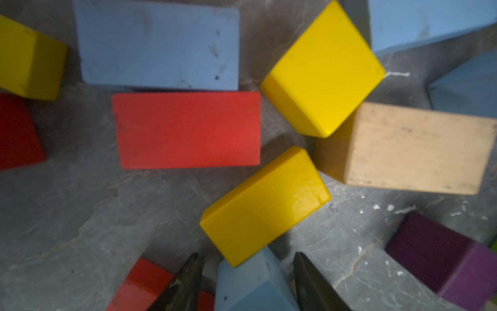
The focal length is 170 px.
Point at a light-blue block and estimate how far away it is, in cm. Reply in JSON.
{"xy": [252, 287], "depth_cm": 7.2}
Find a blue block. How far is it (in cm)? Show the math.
Location: (152, 46)
Edges: (78, 45), (239, 45)
Apparent size = 239 - 78 = 161 px
True size ≈ 6.0 cm
Depth = focal length × true size / apparent size = 170 × 6.0 / 161 = 6.3 cm
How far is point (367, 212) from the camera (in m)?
0.103
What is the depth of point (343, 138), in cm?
6.9
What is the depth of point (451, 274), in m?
0.079
